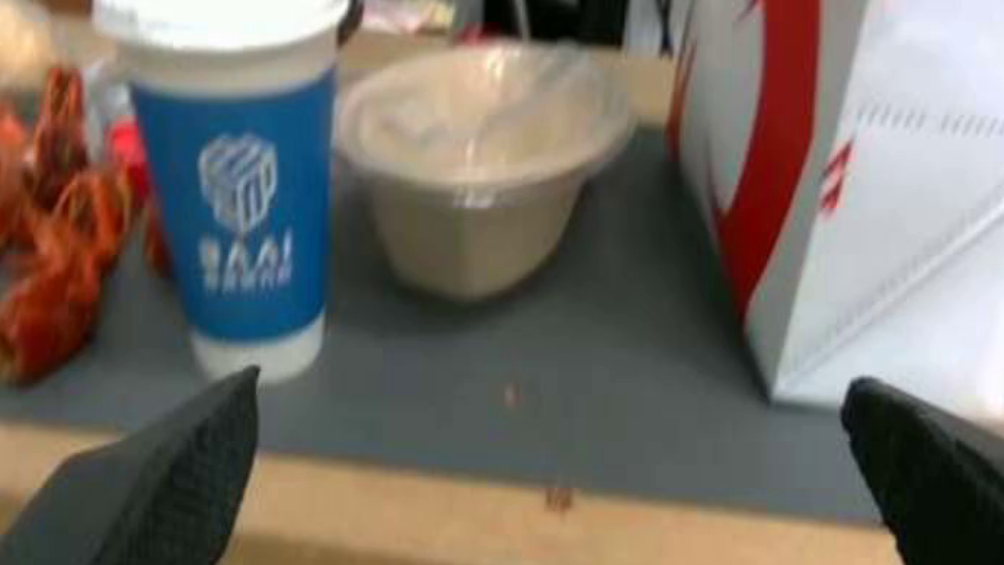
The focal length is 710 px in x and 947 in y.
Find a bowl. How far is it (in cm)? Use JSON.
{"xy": [475, 219], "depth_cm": 31.9}
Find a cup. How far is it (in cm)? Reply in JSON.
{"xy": [223, 8], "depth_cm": 23.6}
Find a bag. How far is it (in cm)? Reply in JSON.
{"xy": [926, 128], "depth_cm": 25.4}
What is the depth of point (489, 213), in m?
0.319
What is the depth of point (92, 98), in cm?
53.2
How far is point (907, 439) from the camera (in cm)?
10.4
